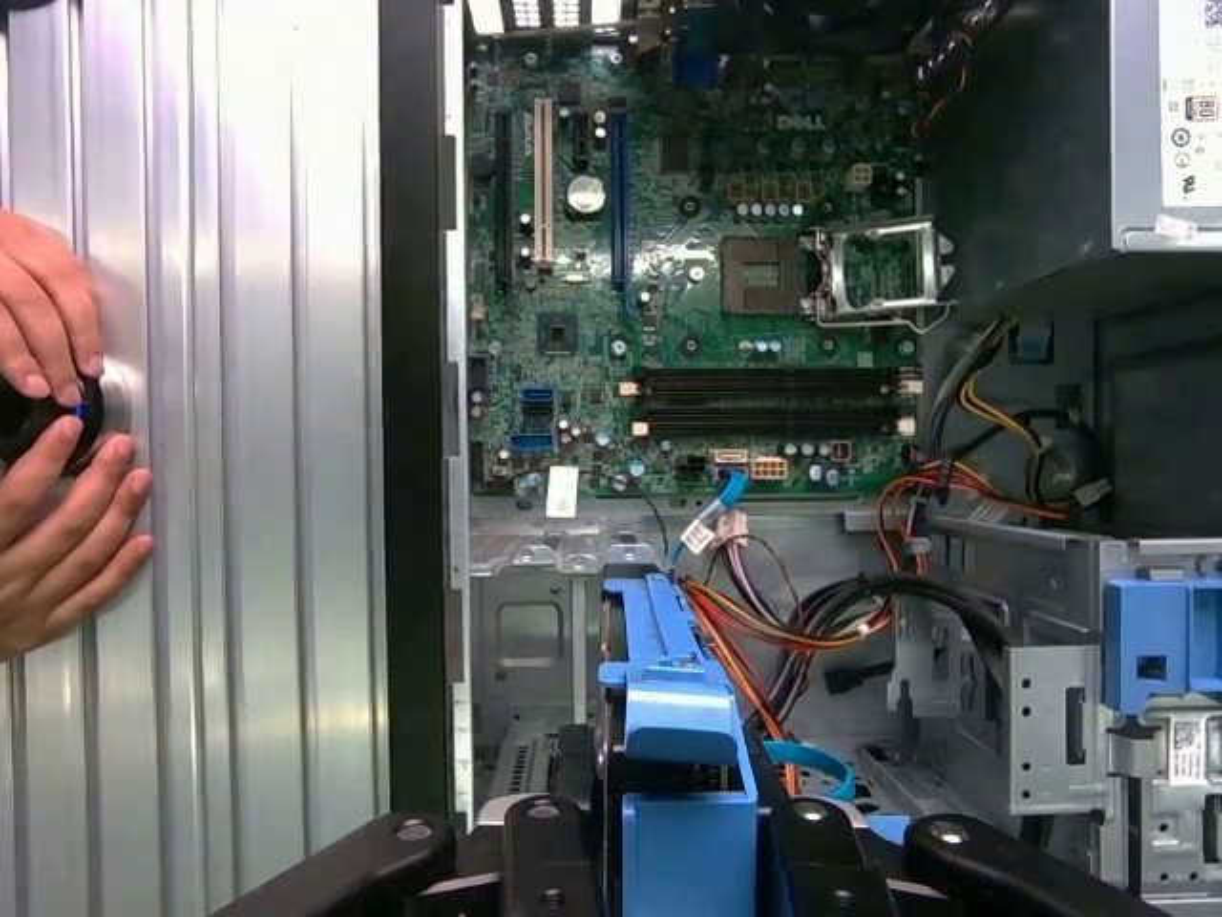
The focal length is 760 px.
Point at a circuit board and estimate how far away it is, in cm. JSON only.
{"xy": [642, 205], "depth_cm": 40.6}
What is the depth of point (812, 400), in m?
0.407
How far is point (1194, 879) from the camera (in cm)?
27.3
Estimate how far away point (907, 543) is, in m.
0.393
